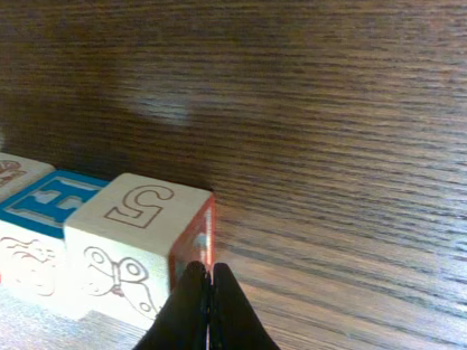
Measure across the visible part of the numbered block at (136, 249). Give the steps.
True span ≈ 3.9 cm
Edge pixels: (121, 320), (153, 179)
Span in pixels = √((153 - 121)² + (320 - 179)²) = 145 px
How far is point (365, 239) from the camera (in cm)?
9.5
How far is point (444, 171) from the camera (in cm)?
8.1
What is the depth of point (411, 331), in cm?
10.0
